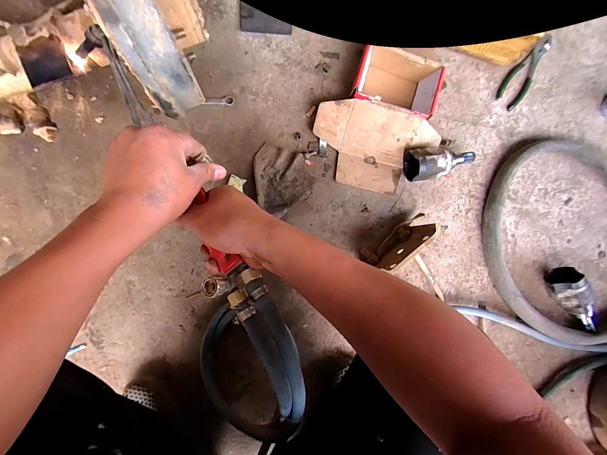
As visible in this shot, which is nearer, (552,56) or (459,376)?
(459,376)

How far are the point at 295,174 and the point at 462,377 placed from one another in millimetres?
520

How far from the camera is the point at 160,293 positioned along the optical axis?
0.59m

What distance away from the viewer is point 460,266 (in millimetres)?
647

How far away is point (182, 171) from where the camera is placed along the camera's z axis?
0.860 ft

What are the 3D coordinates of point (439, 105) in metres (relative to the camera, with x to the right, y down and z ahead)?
(0.340, -0.306, 0.664)

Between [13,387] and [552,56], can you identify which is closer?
[13,387]

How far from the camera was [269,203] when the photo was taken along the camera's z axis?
2.012 ft

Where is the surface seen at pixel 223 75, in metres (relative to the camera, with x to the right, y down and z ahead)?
(-0.189, -0.359, 0.629)

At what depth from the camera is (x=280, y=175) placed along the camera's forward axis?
0.63 m

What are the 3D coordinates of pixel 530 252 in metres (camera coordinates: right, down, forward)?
(0.568, 0.062, 0.664)

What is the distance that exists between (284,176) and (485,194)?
501 millimetres

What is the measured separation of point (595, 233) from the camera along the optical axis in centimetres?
67.5

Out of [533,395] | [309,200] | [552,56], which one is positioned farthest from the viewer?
[552,56]

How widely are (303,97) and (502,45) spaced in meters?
0.49

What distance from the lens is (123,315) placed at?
575mm

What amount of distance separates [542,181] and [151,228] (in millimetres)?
877

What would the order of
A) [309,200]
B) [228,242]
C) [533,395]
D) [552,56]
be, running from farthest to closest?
[552,56]
[309,200]
[228,242]
[533,395]

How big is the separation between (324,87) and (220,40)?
267 millimetres

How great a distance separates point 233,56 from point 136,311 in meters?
0.62

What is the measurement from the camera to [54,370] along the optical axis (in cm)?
22.5

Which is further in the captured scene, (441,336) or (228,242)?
(228,242)

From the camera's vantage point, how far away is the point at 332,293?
0.776 ft
